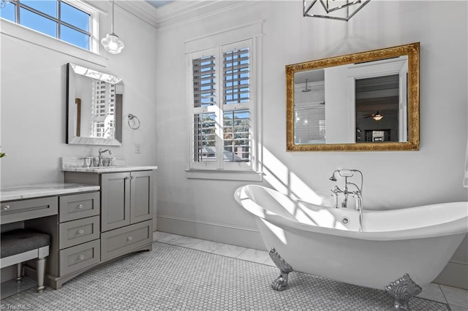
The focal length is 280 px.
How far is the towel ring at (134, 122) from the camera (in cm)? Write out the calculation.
Edges: (133, 114), (133, 129)
Real span ≈ 19.4 cm
Span in pixels = 129 - 114 = 15 px
Depth = focal length * real span / span in pixels = 280 * 19.4 / 15 = 362.1 cm
